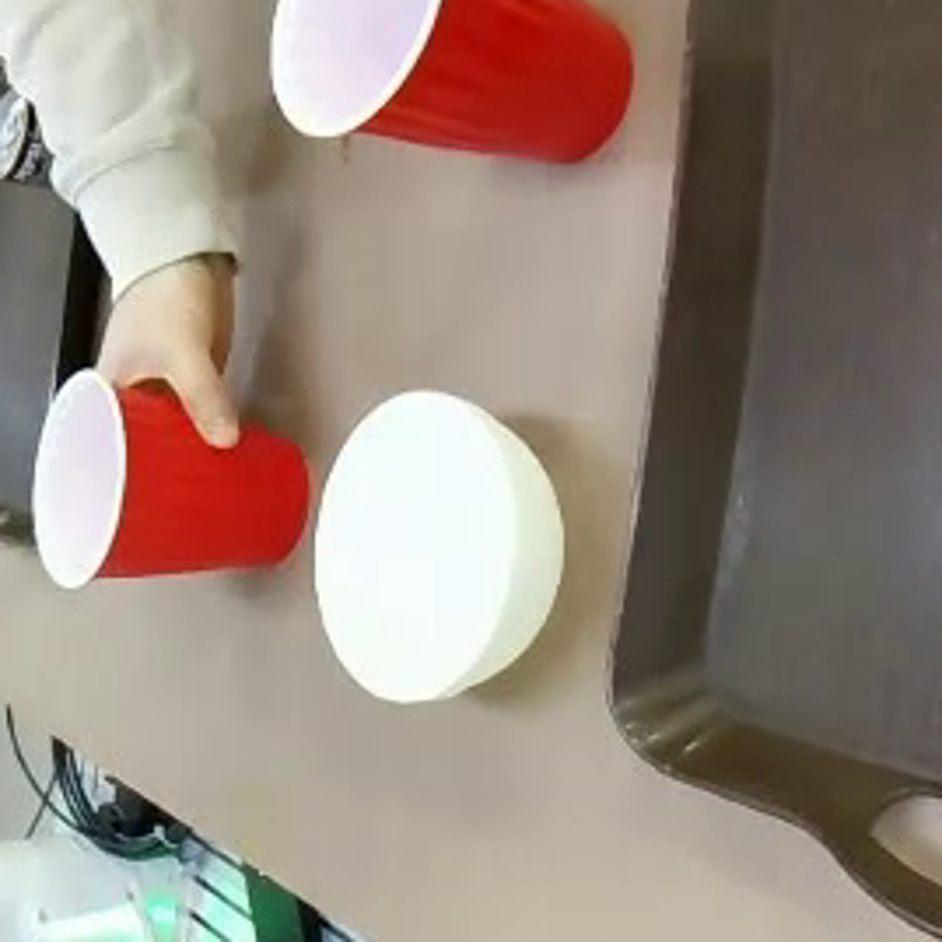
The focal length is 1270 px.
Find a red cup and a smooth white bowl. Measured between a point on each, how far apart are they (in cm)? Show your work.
Red cup: at (138, 499), depth ~ 53.2 cm
Smooth white bowl: at (442, 516), depth ~ 44.3 cm
Difference across the image ~ 11.8 cm
Depth difference = 53.2 - 44.3 = 8.9 cm
Straight-line distance = sqrt(difference across the image**2 + depth difference**2) = sqrt(11.8**2 + 8.9**2) = 14.8 cm
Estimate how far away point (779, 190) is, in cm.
36.7
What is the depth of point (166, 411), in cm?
54.9
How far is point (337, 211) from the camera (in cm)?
57.4
